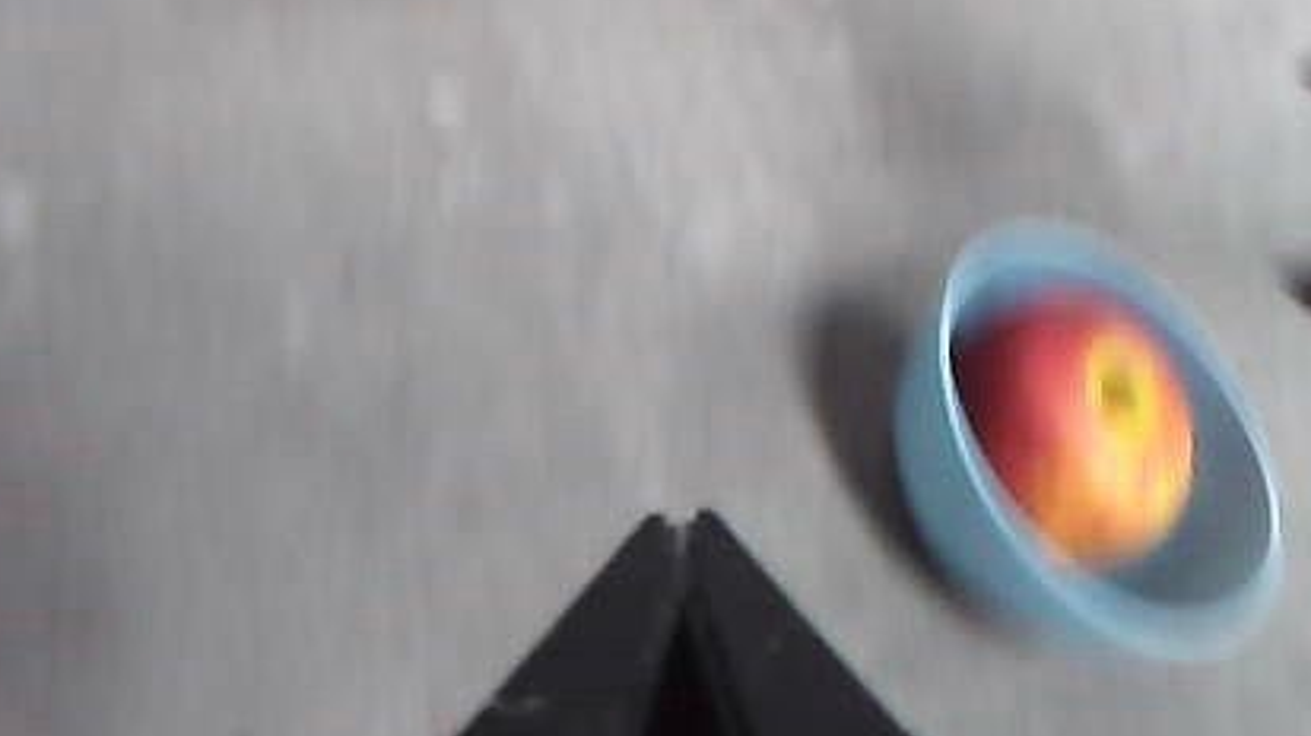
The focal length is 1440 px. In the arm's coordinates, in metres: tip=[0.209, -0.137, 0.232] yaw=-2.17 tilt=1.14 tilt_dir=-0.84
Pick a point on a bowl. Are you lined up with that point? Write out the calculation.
Bowl: pixel (963, 493)
Where the gripper would land if it went straight down: below the picture
Gap right in the picture ≈ 0.170 m
Gap up in the picture ≈ 0.139 m
Picture right, in the arm's axes = (cos(yaw), sin(yaw)) = (cos(-2.17), sin(-2.17)) = (-0.564, -0.826)
Picture up, in the arm's axes = (-sin(yaw), cos(yaw)) = (0.826, -0.564)
Move = gap right × picture right + gap up × picture up = 0.170 × (-0.564, -0.826) + 0.139 × (0.826, -0.564) = (0.019, -0.219) m
Target = tip + move = (0.209, -0.137) + (0.019, -0.219) = (0.228, -0.356) m
Distance to move = √(0.019² + (-0.219)²) = 0.220 m
Lined up (within 0.02 m)? 0.220 ≥ 0.02, so no
